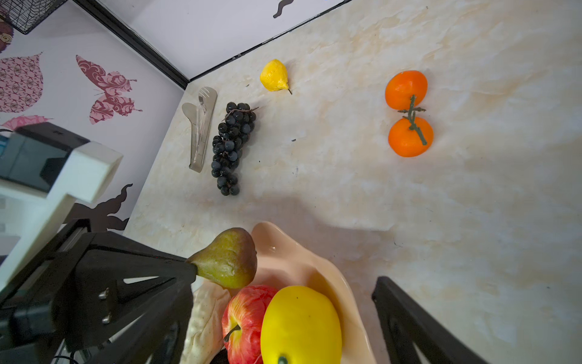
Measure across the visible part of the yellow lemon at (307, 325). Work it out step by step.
Real size ≈ 6.0 cm
Endpoints: (262, 325), (339, 325)
Size in pixels = 339 − 262 = 77 px
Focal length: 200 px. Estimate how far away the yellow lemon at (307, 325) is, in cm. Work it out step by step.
Distance from the camera = focal length × real size ÷ size in pixels = 200 × 6.0 ÷ 77 = 15.6 cm
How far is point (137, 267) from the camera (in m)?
0.16
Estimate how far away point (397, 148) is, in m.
0.23
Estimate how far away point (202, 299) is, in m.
0.22
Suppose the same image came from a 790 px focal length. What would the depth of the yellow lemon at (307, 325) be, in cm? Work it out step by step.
Distance from the camera = focal length × real size ÷ size in pixels = 790 × 6.0 ÷ 77 = 61.6 cm
